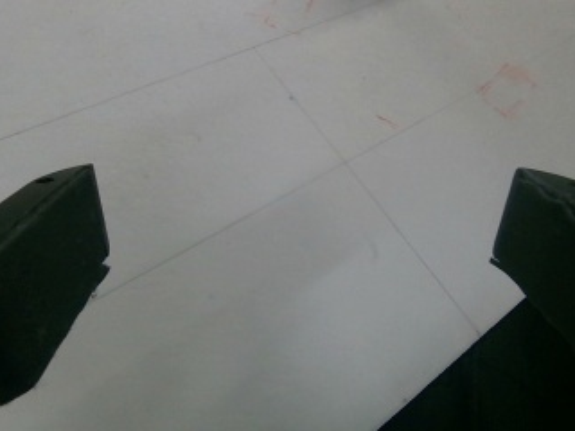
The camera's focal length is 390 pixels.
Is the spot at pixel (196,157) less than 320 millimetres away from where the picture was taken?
yes
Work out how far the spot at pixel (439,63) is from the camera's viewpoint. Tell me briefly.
Depth: 257 millimetres.
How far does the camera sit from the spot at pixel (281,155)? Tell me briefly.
Looks like 206 millimetres.
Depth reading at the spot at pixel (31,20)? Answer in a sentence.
It's roughly 213 millimetres from the lens.
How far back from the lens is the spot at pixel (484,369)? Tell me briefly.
Somewhere near 180 millimetres.
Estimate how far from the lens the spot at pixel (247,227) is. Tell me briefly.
Maybe 186 millimetres.
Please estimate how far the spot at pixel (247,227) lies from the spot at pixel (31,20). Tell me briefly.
roughly 171 millimetres
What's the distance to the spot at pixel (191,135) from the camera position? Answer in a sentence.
The camera is 201 millimetres from the spot at pixel (191,135).
